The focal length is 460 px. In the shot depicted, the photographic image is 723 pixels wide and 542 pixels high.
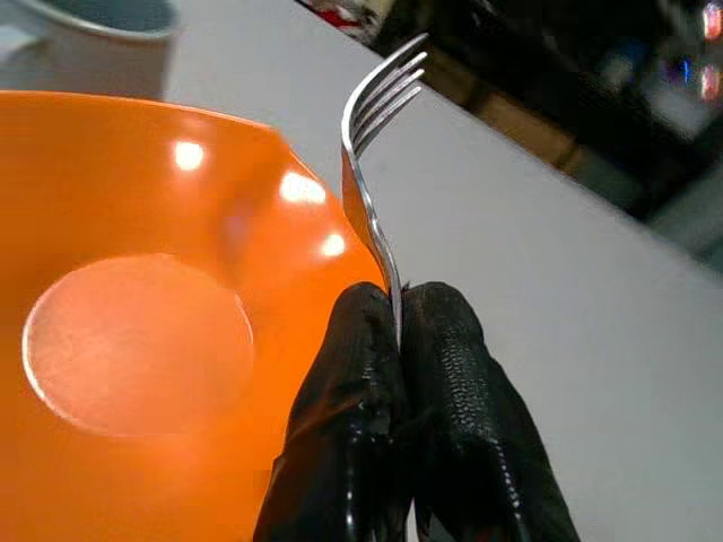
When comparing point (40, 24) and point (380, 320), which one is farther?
point (40, 24)

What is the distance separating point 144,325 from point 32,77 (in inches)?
4.53

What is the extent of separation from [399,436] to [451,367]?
0.50 inches

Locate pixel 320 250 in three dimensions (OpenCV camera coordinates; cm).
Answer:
(-1.8, -0.7, 21.2)

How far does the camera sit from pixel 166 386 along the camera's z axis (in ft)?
0.578

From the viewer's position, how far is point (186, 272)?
0.210m

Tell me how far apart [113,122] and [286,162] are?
0.074 m

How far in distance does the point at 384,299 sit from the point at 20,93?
0.166 metres

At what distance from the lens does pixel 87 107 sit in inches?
7.26

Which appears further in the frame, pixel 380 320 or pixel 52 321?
pixel 52 321

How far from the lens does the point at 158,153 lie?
203 mm

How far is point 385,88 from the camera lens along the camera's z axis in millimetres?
129

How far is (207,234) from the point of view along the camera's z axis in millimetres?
217

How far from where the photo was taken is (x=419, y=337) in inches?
3.03

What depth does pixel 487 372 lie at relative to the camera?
0.067m

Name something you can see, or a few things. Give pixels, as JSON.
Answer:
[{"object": "silver fork", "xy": [354, 145]}]

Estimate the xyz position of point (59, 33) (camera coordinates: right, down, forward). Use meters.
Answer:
(-0.122, -0.095, 0.188)

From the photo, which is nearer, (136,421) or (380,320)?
(380,320)
